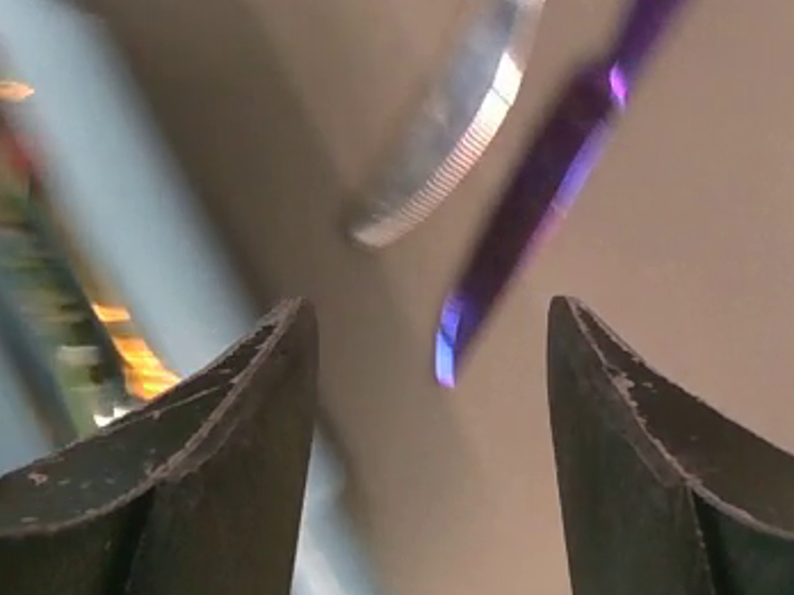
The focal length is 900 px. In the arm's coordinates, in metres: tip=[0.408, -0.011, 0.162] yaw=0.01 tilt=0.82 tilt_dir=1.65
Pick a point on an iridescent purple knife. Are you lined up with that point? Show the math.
Iridescent purple knife: at (541, 188)
Spot straight below the gripper: (468, 233)
Gap right in the image ≈ 0.024 m
Gap up in the image ≈ 0.015 m
Image right, in the arm's axes = (cos(yaw), sin(yaw)) = (cos(0.01), sin(0.01)) = (1.000, 0.010)
Image up, in the arm's axes = (-sin(yaw), cos(yaw)) = (-0.010, 1.000)
Move = gap right × image right + gap up × image up = 0.024 × (1.000, 0.010) + 0.015 × (-0.010, 1.000) = (0.024, 0.015) m
Target = tip + move = (0.408, -0.011) + (0.024, 0.015) = (0.432, 0.004) m
Length of the move = √(0.024² + 0.015²) = 0.028 m
Lined up (within 0.02 m)? 0.028 ≥ 0.02, so no
